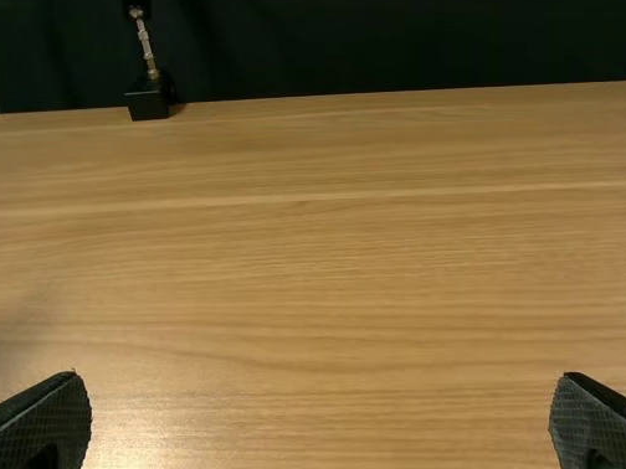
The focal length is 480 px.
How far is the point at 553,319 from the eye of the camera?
11.47 inches

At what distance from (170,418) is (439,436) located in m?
0.139

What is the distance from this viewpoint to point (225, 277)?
0.343m

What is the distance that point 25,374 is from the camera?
288 mm

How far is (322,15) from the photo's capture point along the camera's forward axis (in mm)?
636

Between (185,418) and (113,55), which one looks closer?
(185,418)

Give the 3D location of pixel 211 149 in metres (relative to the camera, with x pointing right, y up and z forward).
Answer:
(-0.106, 0.089, 0.504)

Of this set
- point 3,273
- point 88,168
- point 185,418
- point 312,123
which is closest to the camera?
point 185,418

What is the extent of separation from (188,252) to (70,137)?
29.3 cm

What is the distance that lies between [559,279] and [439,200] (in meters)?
0.117

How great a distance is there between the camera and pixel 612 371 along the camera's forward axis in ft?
0.853

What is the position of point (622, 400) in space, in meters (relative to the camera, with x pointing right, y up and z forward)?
(0.050, -0.027, 0.078)

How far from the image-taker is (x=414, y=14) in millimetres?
623

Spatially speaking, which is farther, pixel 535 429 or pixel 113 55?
pixel 113 55

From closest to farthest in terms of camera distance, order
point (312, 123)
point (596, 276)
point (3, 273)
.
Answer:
point (596, 276), point (3, 273), point (312, 123)

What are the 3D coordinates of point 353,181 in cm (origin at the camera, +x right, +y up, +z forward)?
(3.6, 4.8, 43.3)

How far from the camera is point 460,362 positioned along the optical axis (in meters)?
0.272

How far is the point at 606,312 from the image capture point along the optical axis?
0.961 feet

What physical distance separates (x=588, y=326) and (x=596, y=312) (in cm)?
1.5

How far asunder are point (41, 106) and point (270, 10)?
1.294 ft

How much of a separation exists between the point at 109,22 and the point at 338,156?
1.387 ft

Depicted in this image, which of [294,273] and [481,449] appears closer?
[481,449]

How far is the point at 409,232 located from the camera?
369 mm
